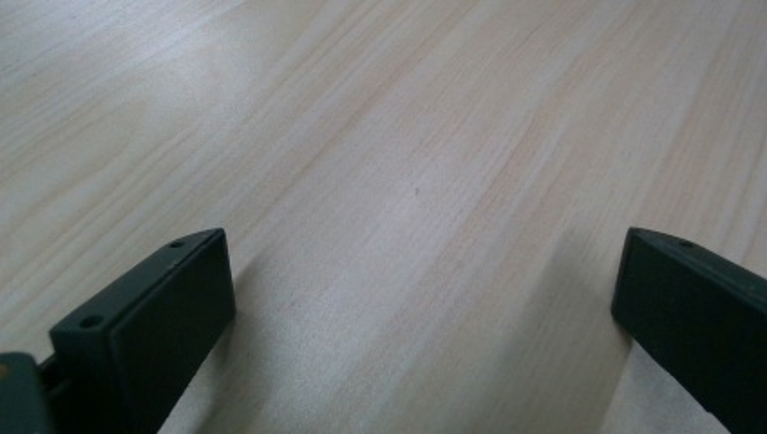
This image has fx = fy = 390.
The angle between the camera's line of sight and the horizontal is 63°.
